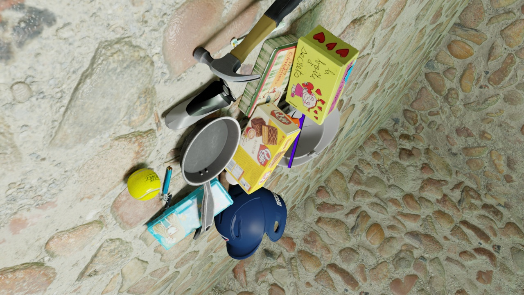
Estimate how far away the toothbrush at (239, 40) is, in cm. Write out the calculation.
Edge pixels: (230, 43), (285, 22)
True size across the view ≈ 11.9 cm
Apparent size = √((285 - 230)² + (43 - 22)²) = 59 px
Focal length ≈ 380 px
Distance = focal length × true size / apparent size = 380 × 11.9 / 59 = 76.6 cm
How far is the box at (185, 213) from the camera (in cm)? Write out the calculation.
Edge pixels: (154, 238), (225, 188)
True size across the view ≈ 24.5 cm
Apparent size = √((225 - 154)² + (238 - 188)²) = 87 px
Distance = focal length × true size / apparent size = 380 × 24.5 / 87 = 107.0 cm
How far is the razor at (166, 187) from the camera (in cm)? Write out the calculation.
Edge pixels: (167, 167), (166, 209)
True size across the view ≈ 10.4 cm
Apparent size = √((167 - 166)² + (209 - 167)²) = 42 px
Distance = focal length × true size / apparent size = 380 × 10.4 / 42 = 94.1 cm
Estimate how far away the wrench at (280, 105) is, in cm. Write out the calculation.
Edge pixels: (239, 122), (289, 105)
True size across the view ≈ 15.4 cm
Apparent size = √((289 - 239)² + (122 - 105)²) = 53 px
Distance = focal length × true size / apparent size = 380 × 15.4 / 53 = 110.4 cm
